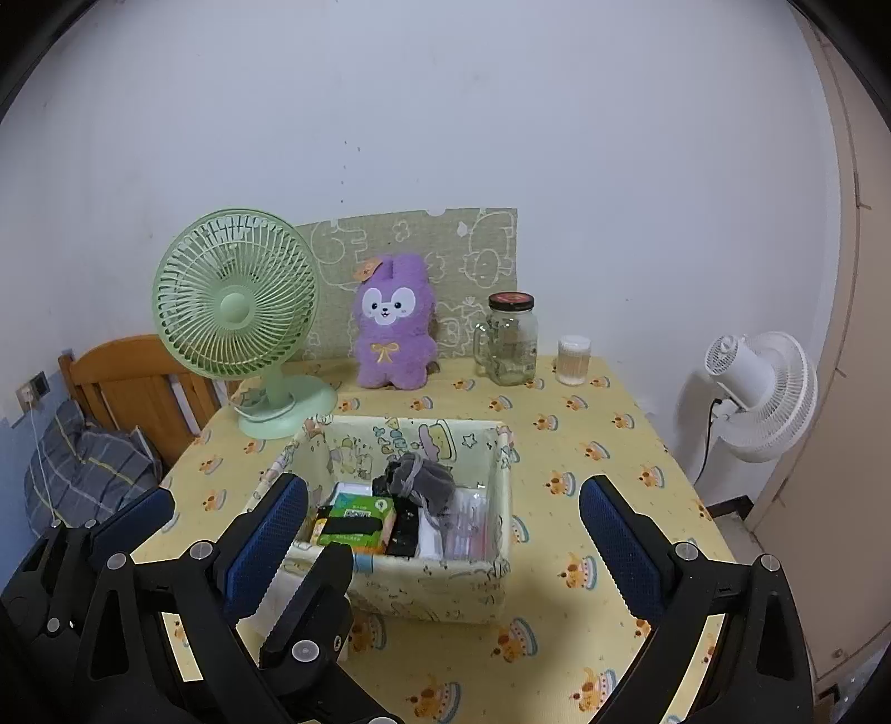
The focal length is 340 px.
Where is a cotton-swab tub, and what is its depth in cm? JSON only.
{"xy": [573, 359], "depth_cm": 53.2}
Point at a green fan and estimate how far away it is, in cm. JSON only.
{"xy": [239, 311], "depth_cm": 33.4}
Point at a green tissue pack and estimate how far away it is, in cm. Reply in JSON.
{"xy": [356, 521], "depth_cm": 25.5}
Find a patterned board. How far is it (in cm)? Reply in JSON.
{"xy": [479, 244], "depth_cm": 56.9}
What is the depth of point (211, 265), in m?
0.311
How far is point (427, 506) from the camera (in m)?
0.277
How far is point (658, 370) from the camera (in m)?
0.673
